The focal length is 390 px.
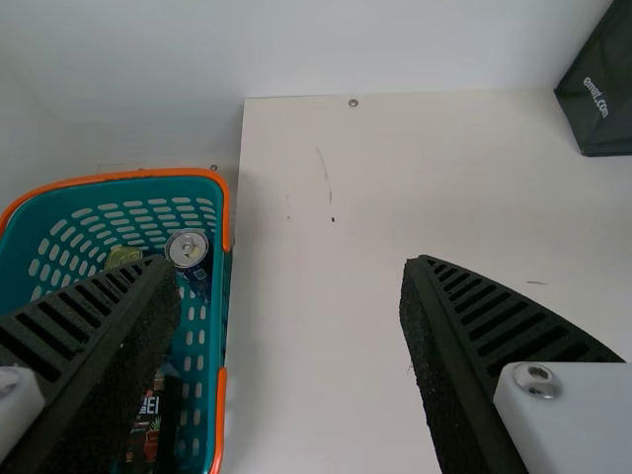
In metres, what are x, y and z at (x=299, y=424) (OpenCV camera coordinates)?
(-0.017, 0.199, 0.395)

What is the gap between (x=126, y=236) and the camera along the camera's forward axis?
22.92 inches

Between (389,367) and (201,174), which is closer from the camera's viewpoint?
(389,367)

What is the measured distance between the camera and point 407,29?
0.503 m

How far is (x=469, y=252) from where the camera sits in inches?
18.72

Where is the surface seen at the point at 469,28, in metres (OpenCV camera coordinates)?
(0.203, -0.267, 0.503)

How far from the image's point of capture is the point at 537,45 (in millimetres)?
527

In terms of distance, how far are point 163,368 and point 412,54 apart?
0.547 m

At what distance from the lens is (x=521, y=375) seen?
0.214 feet

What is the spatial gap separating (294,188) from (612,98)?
423mm

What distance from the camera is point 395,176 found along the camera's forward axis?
528 millimetres

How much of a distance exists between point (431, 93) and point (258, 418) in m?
0.512

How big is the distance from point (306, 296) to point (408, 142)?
269mm

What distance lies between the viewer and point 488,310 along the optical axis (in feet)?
0.300

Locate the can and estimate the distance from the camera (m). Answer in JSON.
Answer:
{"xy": [189, 248], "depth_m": 0.475}

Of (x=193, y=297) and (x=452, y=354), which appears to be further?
(x=193, y=297)

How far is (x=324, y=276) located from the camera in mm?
467

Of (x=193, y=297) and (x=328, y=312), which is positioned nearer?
(x=328, y=312)
